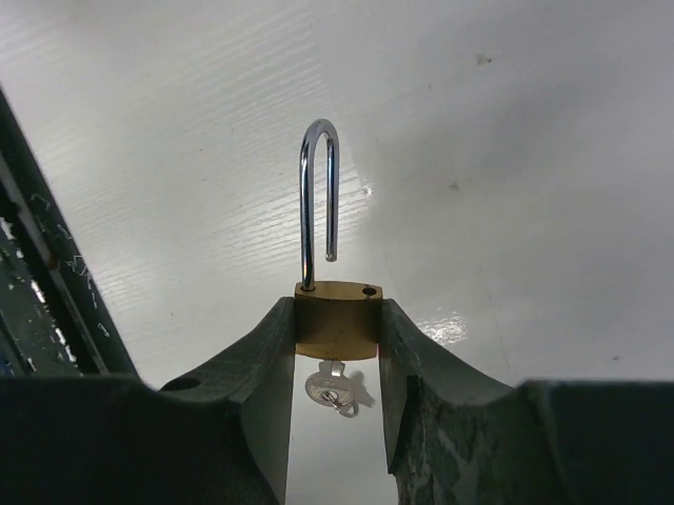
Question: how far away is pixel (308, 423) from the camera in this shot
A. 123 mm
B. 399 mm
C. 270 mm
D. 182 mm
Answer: C. 270 mm

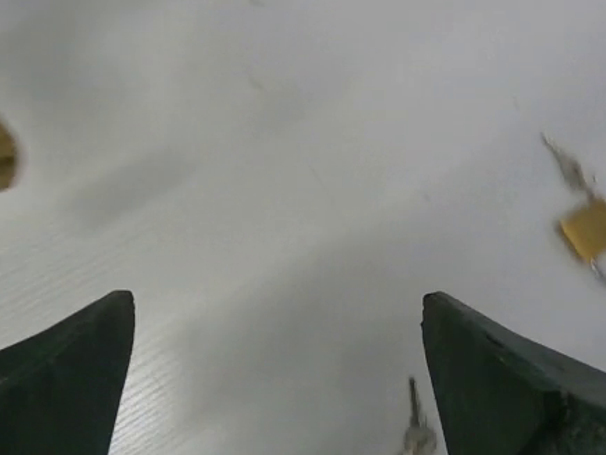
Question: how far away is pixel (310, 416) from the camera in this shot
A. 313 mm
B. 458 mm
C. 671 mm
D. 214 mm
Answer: A. 313 mm

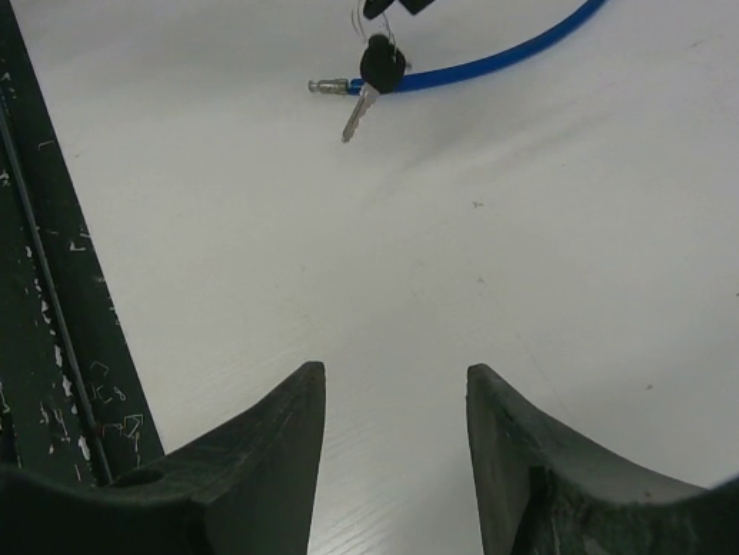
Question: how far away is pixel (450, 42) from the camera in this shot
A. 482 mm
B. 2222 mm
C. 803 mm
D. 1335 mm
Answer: A. 482 mm

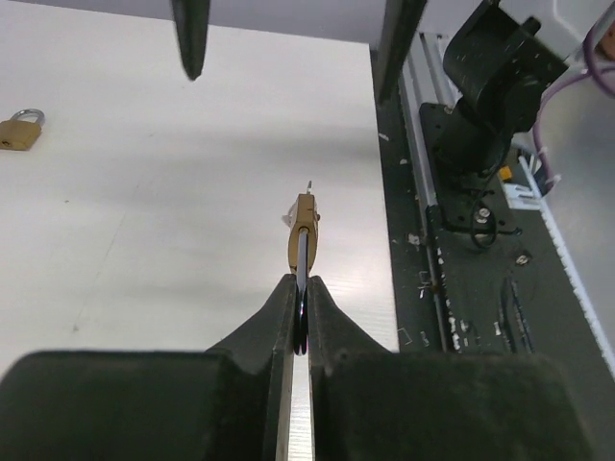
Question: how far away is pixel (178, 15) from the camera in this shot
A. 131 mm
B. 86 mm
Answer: A. 131 mm

